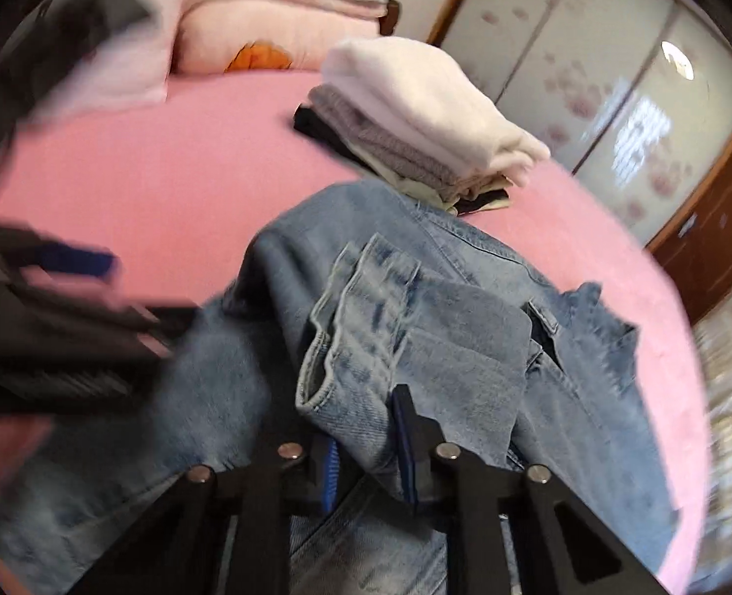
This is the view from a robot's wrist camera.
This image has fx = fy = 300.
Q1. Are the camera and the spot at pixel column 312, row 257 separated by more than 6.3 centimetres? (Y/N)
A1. Y.

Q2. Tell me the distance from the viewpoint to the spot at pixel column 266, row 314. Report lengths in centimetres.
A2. 16 centimetres.

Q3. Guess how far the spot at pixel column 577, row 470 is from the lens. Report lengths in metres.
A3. 0.17 metres.

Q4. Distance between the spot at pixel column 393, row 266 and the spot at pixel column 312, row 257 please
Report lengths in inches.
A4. 2 inches.

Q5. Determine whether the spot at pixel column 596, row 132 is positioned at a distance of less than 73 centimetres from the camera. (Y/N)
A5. N.

